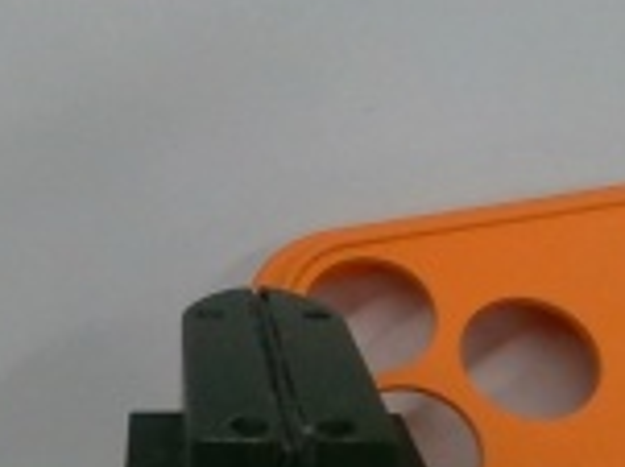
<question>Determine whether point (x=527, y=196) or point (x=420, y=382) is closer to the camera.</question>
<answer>point (x=420, y=382)</answer>
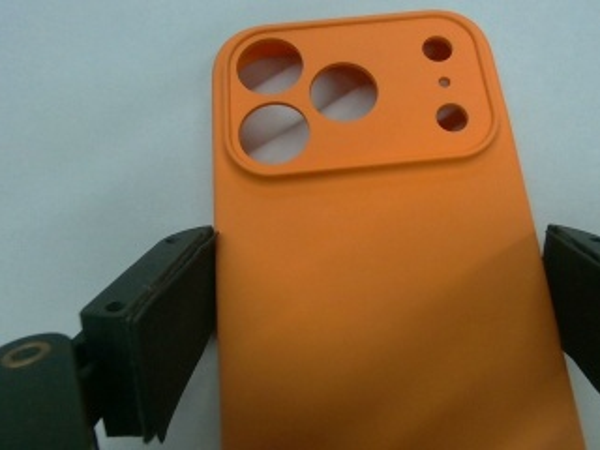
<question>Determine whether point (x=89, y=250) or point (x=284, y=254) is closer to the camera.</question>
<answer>point (x=284, y=254)</answer>
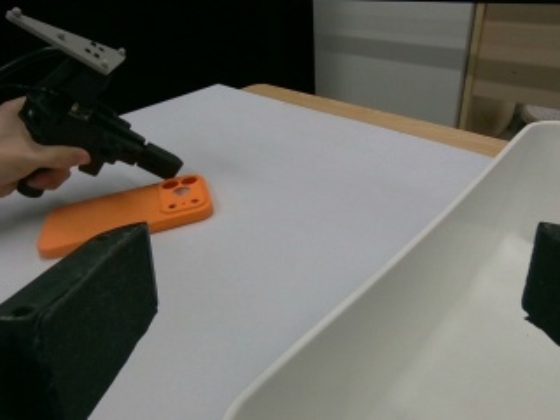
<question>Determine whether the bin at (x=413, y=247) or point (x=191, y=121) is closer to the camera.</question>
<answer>bin at (x=413, y=247)</answer>
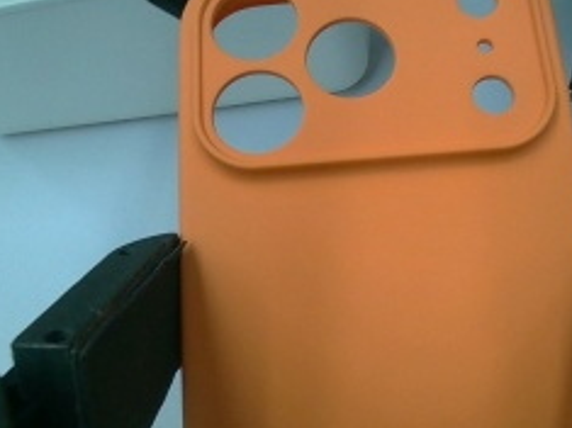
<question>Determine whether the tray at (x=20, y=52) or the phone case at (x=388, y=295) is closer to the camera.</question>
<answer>phone case</answer>
